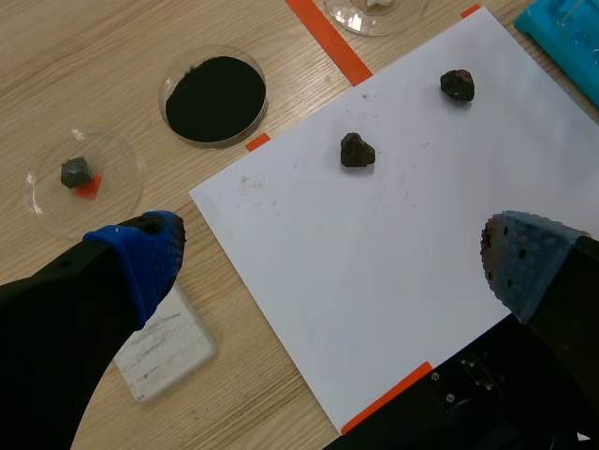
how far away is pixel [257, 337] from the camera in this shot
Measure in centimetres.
26.4 cm.

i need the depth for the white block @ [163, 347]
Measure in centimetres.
25.2 cm.

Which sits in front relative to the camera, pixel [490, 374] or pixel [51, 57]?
Pixel [490, 374].

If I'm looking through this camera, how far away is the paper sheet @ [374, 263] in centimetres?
27.2 cm.

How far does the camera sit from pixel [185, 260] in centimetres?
27.8 cm.

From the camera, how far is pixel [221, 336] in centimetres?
26.5 cm.

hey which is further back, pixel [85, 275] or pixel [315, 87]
Pixel [315, 87].

